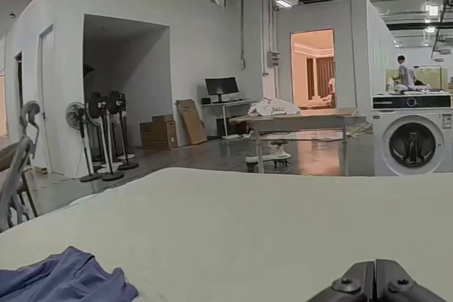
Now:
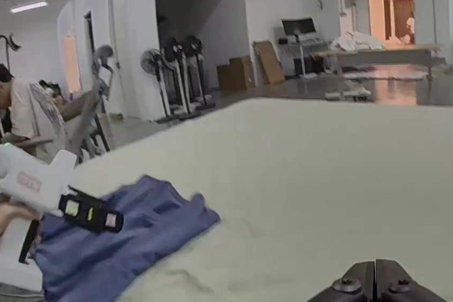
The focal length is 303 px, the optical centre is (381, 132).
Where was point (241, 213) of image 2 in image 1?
[158, 287]
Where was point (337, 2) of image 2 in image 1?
[260, 61]
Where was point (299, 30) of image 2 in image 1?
[221, 89]
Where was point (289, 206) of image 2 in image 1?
[198, 281]
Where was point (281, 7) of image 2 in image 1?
[206, 65]
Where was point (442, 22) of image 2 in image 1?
[362, 81]
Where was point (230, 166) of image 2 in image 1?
[147, 241]
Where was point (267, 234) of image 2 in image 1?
out of view
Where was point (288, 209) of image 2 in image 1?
[197, 284]
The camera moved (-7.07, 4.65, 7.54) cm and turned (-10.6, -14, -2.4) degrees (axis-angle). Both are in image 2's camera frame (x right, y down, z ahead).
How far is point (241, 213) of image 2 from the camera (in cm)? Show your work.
Match in image 1: (158, 287)
Lens distortion: too large to triangulate
Depth by eye ~ 49.4 cm
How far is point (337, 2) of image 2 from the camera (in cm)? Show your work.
Match in image 1: (260, 61)
Lens distortion: too large to triangulate
Depth by eye ~ 658.5 cm
